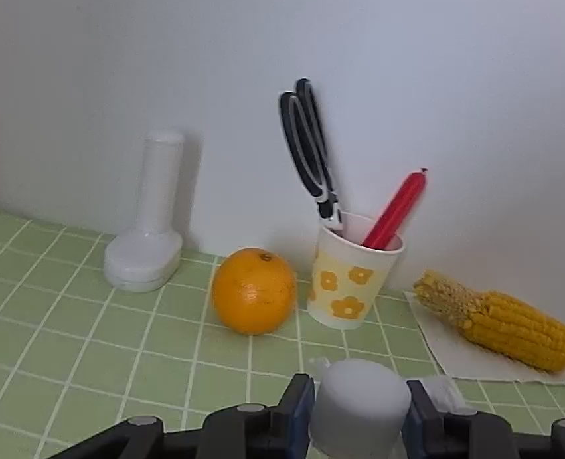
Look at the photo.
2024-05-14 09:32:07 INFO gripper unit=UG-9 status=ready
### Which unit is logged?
Unit UG-9

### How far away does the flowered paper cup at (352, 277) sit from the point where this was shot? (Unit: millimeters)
Seen from the camera, the flowered paper cup at (352, 277) lies at a depth of 389 mm.

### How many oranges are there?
There is one orange.

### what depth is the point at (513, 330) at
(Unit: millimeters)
The point at (513, 330) has a depth from the camera of 407 mm.

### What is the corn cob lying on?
The corn cob is lying on a white sheet that looks like paper.

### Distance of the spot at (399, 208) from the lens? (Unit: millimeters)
The spot at (399, 208) lies at roughly 415 mm from the camera.

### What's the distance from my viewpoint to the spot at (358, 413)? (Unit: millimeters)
Judging by eye, the spot at (358, 413) is 115 mm from the camera.

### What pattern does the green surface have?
It has a grid of pale lines.

